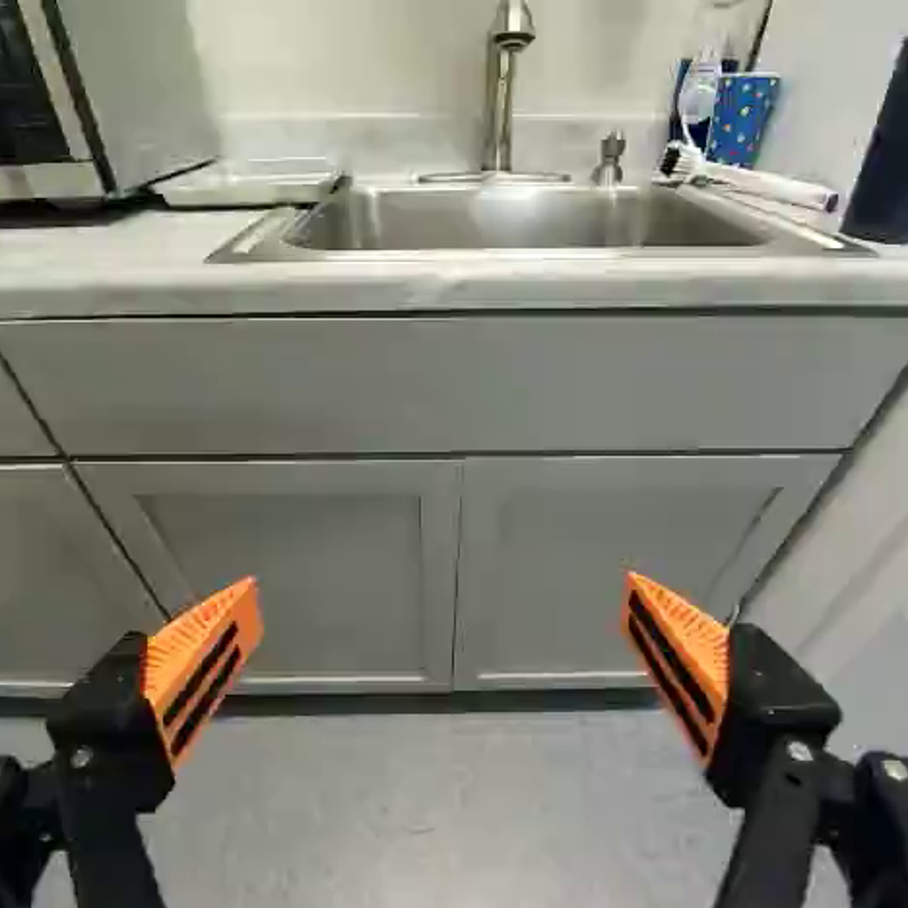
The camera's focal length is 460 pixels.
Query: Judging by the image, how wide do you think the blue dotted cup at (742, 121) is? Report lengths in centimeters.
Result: I'd put it at 7.7 cm.
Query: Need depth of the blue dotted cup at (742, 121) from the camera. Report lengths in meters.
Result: Close to 0.683 m.
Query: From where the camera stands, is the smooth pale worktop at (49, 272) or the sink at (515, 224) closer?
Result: The smooth pale worktop sits closer.
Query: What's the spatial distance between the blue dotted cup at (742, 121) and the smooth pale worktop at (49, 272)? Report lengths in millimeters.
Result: My estimate is 922 mm.
